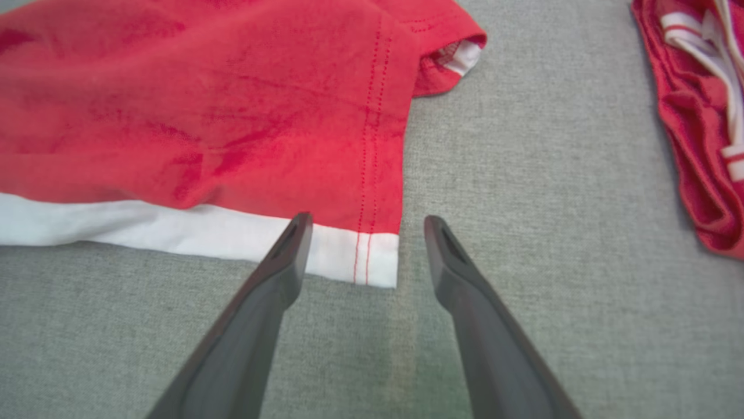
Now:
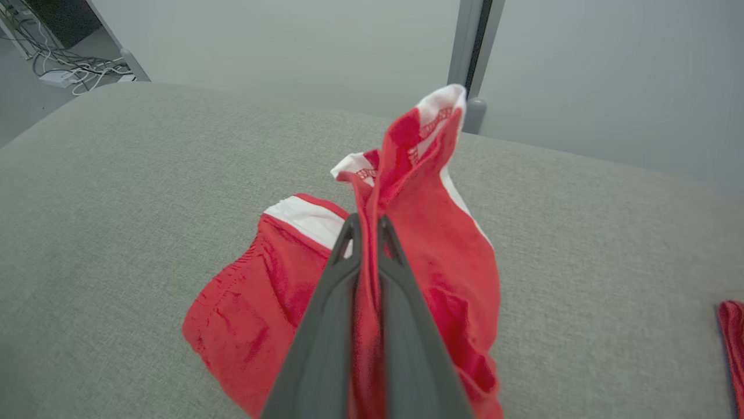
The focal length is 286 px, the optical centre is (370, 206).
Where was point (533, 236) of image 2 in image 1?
out of view
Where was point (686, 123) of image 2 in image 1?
out of view
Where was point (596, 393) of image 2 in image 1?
[493, 94]
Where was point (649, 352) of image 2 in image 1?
[555, 49]
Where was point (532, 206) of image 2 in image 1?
out of view
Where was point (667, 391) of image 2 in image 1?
[577, 80]
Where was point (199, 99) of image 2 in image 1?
out of view
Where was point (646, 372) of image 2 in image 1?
[551, 67]
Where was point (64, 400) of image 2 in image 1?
out of view
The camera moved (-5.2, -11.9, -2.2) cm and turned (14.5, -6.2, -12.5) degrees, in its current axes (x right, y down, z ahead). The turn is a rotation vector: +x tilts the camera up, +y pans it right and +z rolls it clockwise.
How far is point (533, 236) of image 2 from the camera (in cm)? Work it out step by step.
Same point in image 1: out of view, so can't triangulate
Depth ≈ 23.7 cm
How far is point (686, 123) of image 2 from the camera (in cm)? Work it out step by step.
Same point in image 1: out of view, so can't triangulate
Depth ≈ 44.5 cm
